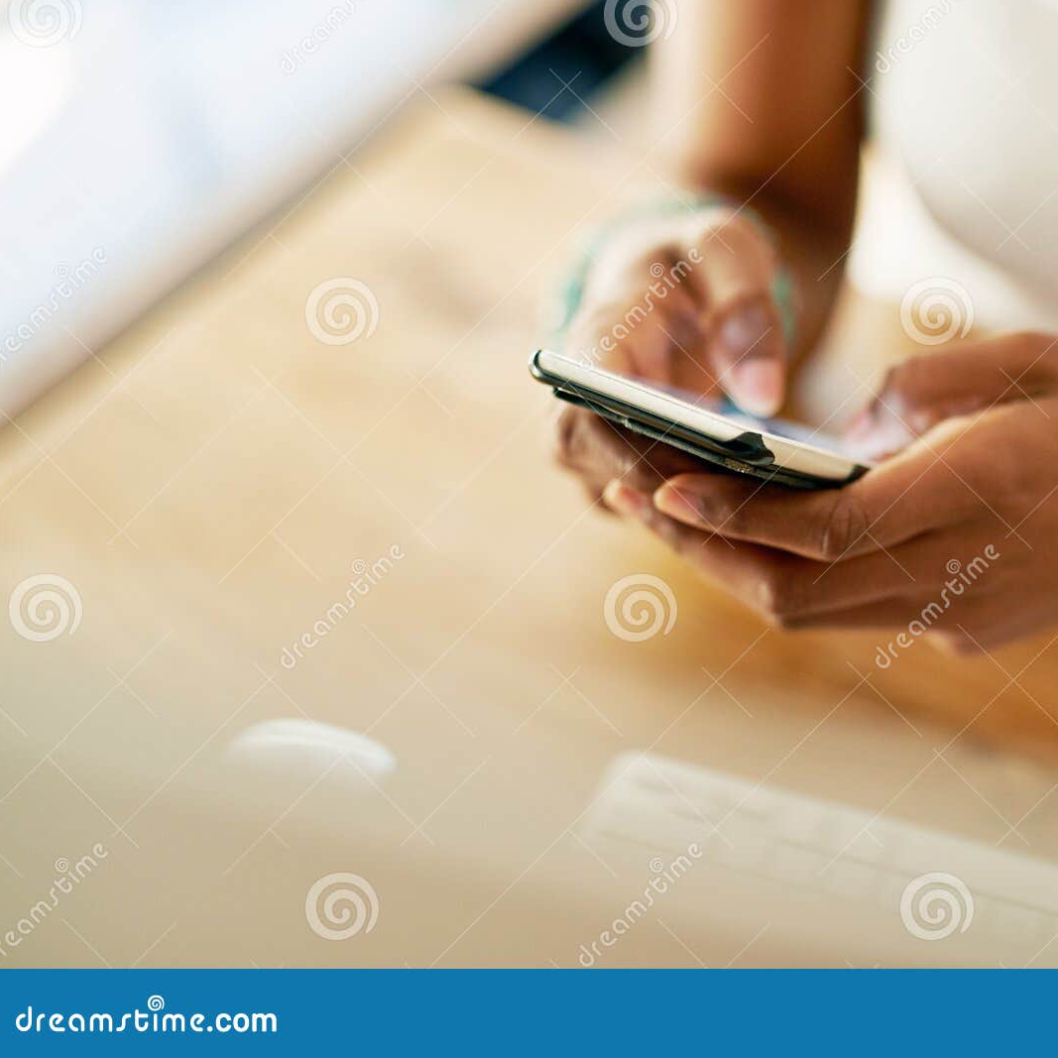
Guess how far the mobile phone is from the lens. 56.1 centimetres
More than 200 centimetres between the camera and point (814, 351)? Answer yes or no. no
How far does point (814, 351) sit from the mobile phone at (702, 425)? 24.2 centimetres
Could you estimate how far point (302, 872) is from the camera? 58.2 centimetres
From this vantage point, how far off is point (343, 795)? 60.1 centimetres
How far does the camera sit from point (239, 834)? 58.3 centimetres
